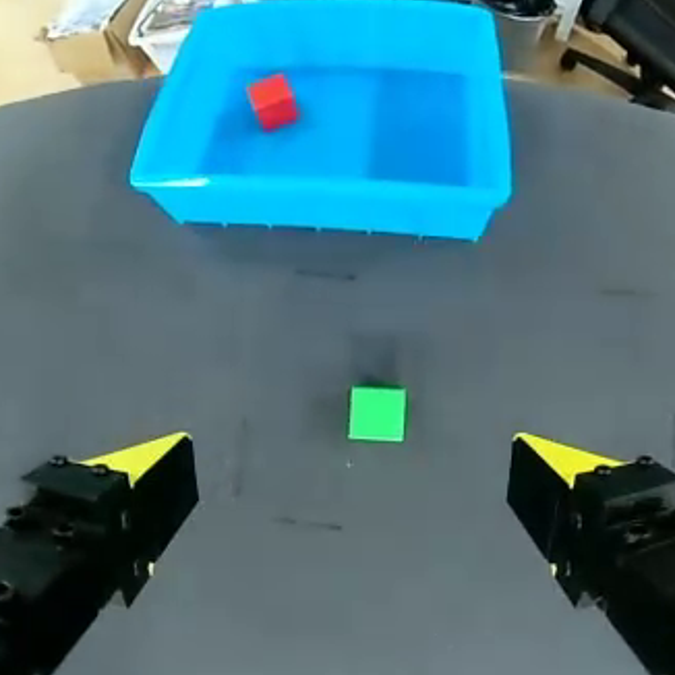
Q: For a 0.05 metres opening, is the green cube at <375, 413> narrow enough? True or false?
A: True.
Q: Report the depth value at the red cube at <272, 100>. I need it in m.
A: Approx. 0.289 metres.
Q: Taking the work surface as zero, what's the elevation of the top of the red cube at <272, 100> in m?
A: Approx. 0.031 metres.
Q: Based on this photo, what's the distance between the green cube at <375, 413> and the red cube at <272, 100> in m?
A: Approx. 0.223 metres.
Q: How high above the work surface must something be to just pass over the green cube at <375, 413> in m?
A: Approx. 0.029 metres.
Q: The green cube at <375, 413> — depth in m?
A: Approx. 0.231 metres.
